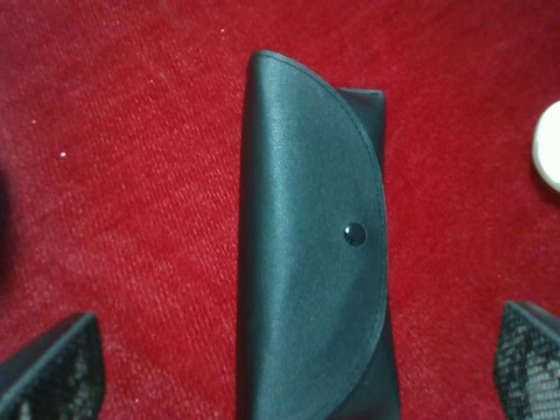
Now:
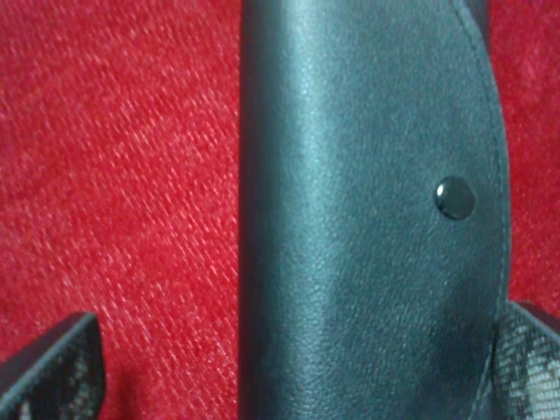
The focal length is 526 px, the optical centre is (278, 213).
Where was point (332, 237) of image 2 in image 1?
[288, 253]
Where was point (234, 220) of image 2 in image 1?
[234, 246]
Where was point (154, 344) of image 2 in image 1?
[185, 319]
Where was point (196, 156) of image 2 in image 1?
[212, 206]
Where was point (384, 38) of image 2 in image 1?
[319, 149]
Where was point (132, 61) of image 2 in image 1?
[175, 148]
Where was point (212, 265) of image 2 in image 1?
[220, 273]
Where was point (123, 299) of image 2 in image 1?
[167, 292]
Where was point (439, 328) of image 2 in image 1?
[344, 304]
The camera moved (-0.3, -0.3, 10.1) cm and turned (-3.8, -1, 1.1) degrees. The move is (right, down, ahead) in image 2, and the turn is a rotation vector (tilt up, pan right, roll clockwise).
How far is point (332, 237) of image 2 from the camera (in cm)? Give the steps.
Same point in image 1: (288, 253)
Lens distortion: small
Corrected for the turn = (288, 253) rotated by (3.8, 1, -1.1) degrees = (298, 218)
Shift in x = 298 − 332 = -34 px
Pixels from centre = 298 − 278 = 20 px
Depth = (focal length × move right − pixels from centre × move ahead) / shift = (526 × (-0.3) − 20 × 10.1) / (-34) = (-157.8 − 202) / (-34) = -359.8 / (-34) = 10.6 cm
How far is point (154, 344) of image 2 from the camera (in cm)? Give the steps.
Same point in image 1: (185, 319)
Lens distortion: small
Corrected for the turn = (185, 319) rotated by (3.8, 1, -1.1) degrees = (197, 285)
Shift in y = 285 − 344 = -59 px
Pixels from centre = 285 − 213 = 72 px
Depth = (focal length × move down − pixels from centre × move ahead) / shift = (526 × (-0.3) − 72 × 10.1) / (-59) = (-157.8 − 727.2) / (-59) = -885 / (-59) = 15.0 cm
